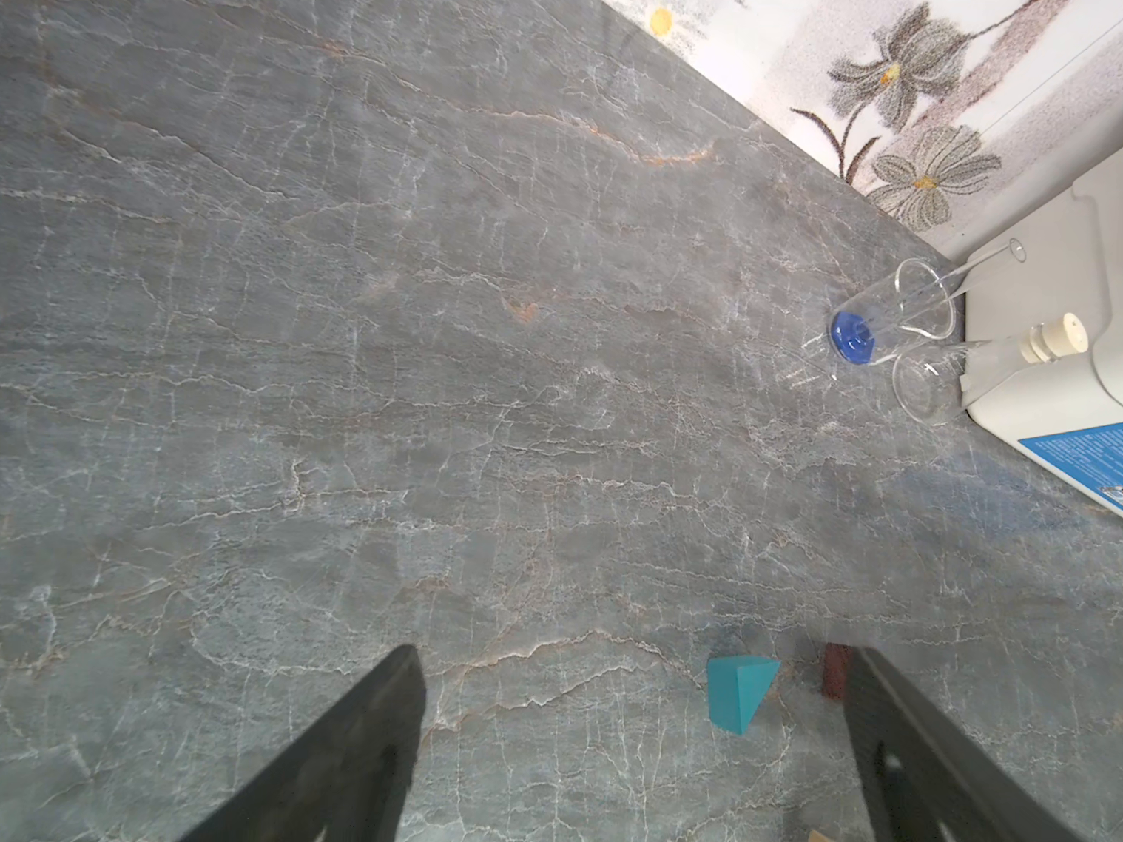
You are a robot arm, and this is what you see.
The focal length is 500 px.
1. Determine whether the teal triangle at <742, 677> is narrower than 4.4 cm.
Yes
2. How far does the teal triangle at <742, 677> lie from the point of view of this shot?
257 mm
